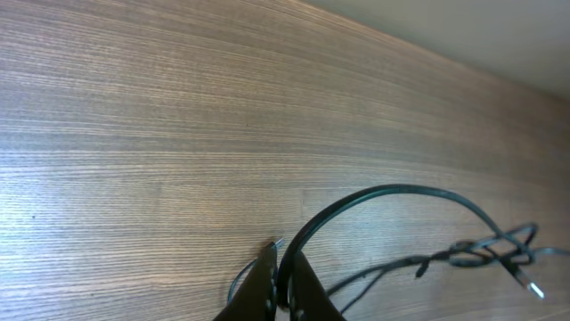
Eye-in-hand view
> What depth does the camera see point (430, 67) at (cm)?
54.6 centimetres.
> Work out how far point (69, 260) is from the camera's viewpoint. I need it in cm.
24.2 centimetres.
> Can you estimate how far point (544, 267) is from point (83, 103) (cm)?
83.0 centimetres.
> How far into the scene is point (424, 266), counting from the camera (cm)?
42.8 centimetres.
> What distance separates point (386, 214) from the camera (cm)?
41.5 centimetres.
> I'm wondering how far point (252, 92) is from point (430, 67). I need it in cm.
38.1 centimetres.
